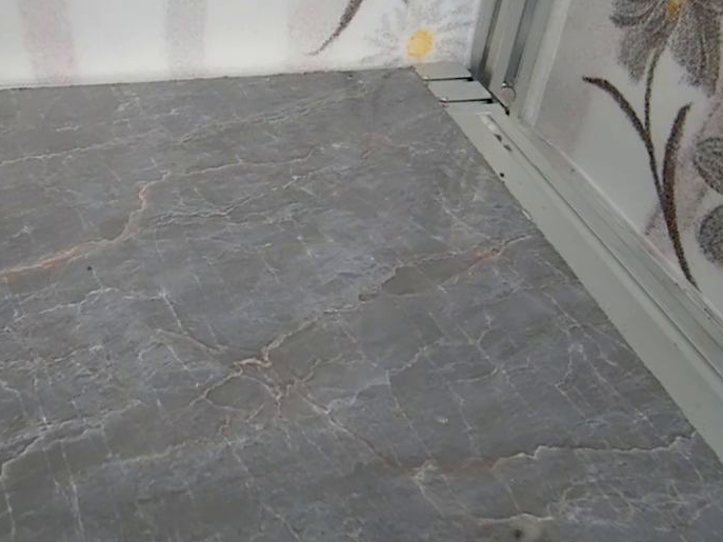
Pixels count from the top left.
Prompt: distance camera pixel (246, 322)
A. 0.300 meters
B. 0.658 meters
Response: A. 0.300 meters

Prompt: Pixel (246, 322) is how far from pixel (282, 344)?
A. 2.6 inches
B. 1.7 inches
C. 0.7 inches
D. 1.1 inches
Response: C. 0.7 inches

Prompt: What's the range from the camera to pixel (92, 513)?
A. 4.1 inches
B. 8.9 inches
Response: B. 8.9 inches

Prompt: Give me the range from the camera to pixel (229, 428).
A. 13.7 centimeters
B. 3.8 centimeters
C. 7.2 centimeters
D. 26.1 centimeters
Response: D. 26.1 centimeters

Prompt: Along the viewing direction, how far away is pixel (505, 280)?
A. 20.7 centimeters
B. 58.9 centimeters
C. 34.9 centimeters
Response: C. 34.9 centimeters

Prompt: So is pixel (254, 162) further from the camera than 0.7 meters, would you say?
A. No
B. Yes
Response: A. No

